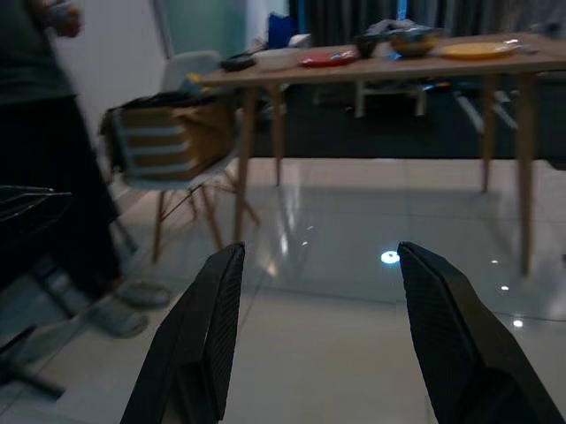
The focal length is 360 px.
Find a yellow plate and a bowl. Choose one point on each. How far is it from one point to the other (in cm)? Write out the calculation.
Yellow plate: at (472, 50), depth ≈ 98.7 cm
Bowl: at (413, 41), depth ≈ 104.8 cm
Offset in the image plane ≈ 15.1 cm
Depth offset = 104.8 - 98.7 = 6.1 cm
Straight-line distance = √(offset in the image plane² + depth offset²) = √(15.1² + 6.1²) = 16.3 cm
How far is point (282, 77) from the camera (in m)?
1.012
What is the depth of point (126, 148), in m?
1.113
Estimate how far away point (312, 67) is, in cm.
108.4
